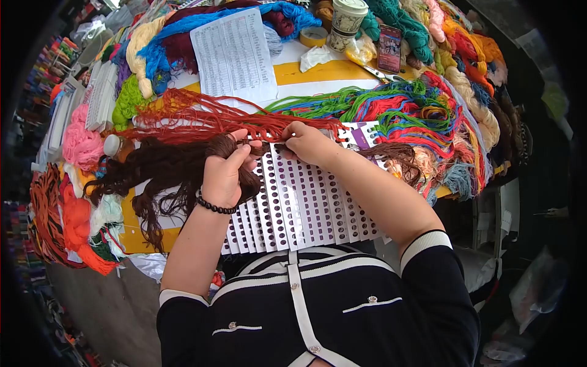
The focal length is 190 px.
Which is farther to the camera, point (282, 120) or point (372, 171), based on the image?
point (282, 120)

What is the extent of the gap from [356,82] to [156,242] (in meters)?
0.706

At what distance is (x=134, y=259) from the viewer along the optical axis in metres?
0.755

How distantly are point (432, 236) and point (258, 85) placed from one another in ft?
1.679

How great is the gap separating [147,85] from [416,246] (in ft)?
2.612

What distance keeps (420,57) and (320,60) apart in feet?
1.041

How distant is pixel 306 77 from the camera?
1.488ft

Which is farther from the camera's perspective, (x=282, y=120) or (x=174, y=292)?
(x=282, y=120)

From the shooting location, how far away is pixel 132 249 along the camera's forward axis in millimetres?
411

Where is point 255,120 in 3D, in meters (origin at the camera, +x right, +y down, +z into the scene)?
(-0.082, -0.154, 0.427)

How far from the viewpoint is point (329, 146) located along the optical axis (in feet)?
0.994

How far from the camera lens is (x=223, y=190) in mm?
282

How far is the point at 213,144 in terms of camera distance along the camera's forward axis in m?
0.301

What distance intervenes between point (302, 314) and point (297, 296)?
30mm

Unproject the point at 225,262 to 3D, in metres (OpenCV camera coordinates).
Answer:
(-0.189, 0.224, 0.494)

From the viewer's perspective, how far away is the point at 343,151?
29.6 centimetres

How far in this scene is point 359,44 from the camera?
40.2cm

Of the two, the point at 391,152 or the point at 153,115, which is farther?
the point at 153,115

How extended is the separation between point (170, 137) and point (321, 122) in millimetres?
408

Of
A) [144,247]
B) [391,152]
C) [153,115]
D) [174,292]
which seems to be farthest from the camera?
[153,115]

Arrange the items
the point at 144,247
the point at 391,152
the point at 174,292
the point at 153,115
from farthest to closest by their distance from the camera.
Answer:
the point at 153,115, the point at 144,247, the point at 391,152, the point at 174,292

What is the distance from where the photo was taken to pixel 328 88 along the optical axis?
45.2 cm

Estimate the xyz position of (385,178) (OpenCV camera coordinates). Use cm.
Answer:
(15.1, -1.1, 27.5)
